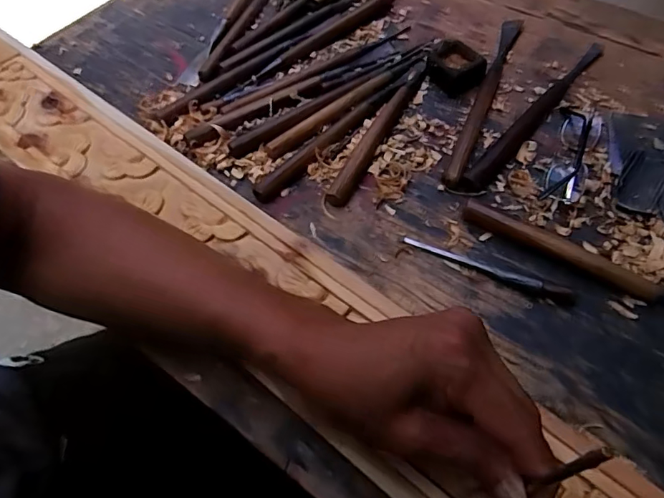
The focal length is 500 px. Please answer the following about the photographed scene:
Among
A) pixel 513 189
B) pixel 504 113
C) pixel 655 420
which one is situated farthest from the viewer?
pixel 504 113

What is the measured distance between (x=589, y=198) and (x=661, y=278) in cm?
8.6

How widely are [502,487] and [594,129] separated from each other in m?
0.353

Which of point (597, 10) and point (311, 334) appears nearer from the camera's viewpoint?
point (311, 334)

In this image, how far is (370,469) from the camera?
30.7cm

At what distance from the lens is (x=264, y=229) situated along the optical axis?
0.407 m

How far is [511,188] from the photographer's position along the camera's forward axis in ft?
1.428

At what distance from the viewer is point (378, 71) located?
52.7 centimetres

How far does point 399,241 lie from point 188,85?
1.025ft

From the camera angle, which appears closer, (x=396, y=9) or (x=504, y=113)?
(x=504, y=113)

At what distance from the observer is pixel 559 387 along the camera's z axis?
343 millimetres

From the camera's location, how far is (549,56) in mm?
523

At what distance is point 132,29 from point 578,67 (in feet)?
1.764

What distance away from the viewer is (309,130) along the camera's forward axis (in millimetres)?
486

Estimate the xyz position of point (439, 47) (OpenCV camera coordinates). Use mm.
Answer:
(119, -222, 530)

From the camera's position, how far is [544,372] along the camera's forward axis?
1.147 feet

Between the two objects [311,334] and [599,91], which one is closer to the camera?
[311,334]

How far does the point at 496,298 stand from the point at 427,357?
16.1 cm

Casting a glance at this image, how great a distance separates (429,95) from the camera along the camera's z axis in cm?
51.1

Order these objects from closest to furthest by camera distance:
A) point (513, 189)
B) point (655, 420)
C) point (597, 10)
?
1. point (655, 420)
2. point (513, 189)
3. point (597, 10)

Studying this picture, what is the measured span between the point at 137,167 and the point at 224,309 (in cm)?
21.9

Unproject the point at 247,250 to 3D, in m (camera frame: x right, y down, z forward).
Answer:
(-0.065, 0.000, 0.397)

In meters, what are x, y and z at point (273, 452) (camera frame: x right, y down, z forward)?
(-0.037, 0.132, 0.344)
